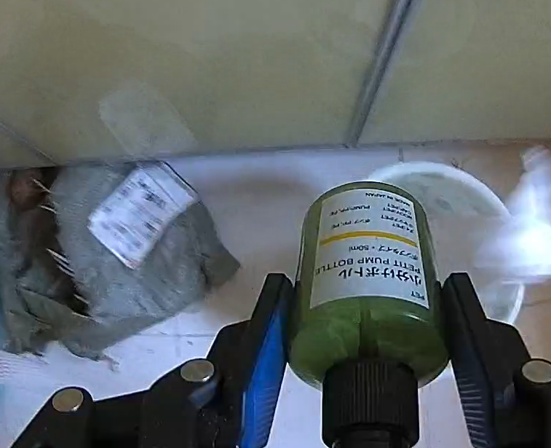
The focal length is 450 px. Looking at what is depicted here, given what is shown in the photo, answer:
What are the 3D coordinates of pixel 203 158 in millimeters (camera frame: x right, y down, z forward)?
(-85, -74, 512)

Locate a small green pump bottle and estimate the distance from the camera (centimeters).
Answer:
(369, 281), 10.1 centimeters

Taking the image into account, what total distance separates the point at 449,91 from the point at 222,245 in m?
0.292

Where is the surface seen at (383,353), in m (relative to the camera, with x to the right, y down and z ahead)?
(0.024, 0.030, 0.098)

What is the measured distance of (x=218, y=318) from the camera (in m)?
0.496

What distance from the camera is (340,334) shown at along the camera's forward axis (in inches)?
3.86

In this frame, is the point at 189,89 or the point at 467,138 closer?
the point at 189,89

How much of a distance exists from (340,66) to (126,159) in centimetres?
28.2

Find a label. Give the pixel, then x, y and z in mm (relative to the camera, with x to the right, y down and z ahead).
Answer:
(140, 211), at (-145, -11, 467)

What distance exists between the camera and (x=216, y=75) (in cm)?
30.6

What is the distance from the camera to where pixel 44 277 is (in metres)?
0.464

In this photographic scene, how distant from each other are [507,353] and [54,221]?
47.1cm

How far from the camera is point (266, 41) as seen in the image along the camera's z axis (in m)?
0.264

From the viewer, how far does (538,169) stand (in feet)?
1.610

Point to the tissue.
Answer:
(529, 237)

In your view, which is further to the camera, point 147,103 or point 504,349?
point 147,103

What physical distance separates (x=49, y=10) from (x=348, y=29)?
18.2 centimetres

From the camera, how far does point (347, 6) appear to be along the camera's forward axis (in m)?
0.227

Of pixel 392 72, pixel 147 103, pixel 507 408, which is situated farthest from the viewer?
pixel 147 103

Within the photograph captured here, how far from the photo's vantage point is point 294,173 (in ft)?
1.675
